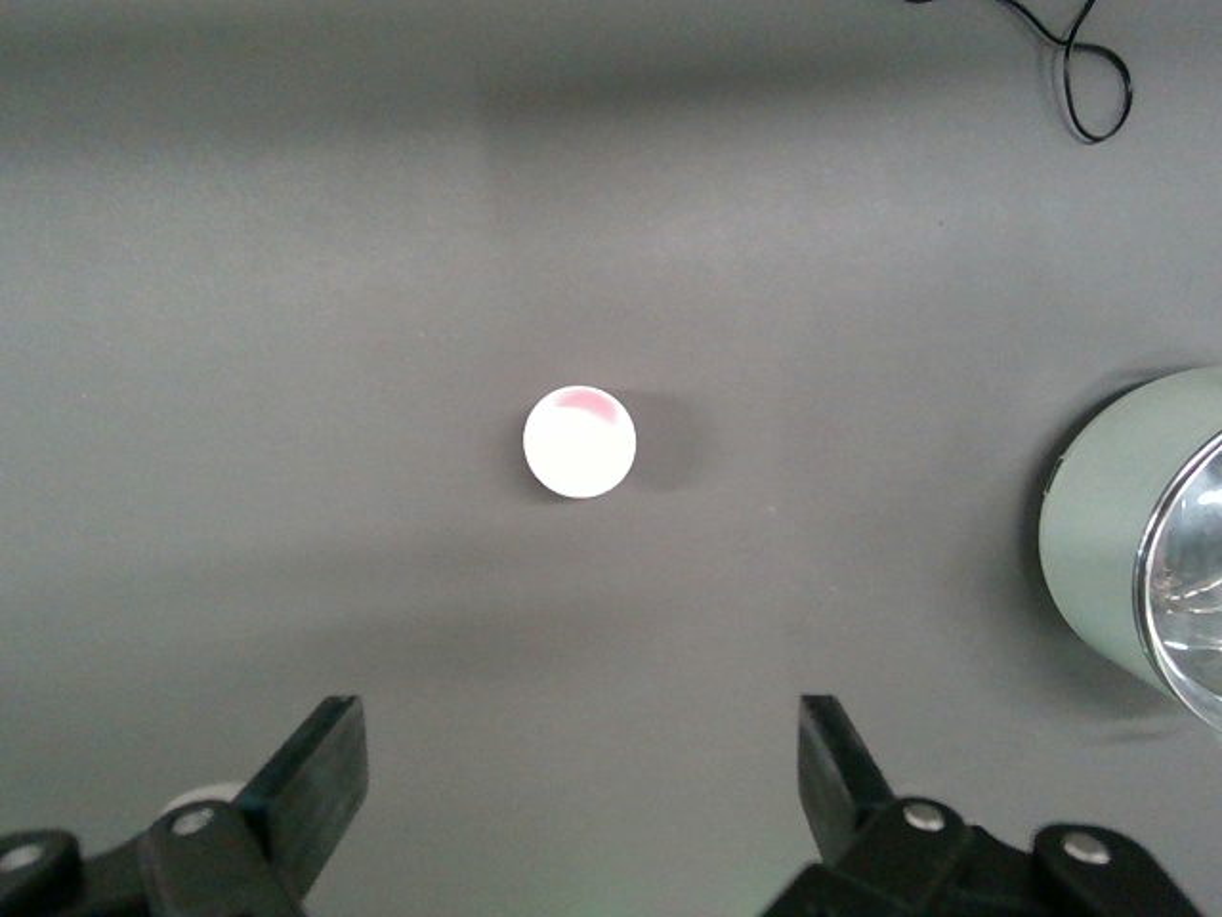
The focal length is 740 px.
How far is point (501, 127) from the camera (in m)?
0.544
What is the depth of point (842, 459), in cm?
59.3
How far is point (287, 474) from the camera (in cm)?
59.3
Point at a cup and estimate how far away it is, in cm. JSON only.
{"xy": [579, 440], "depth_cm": 57.9}
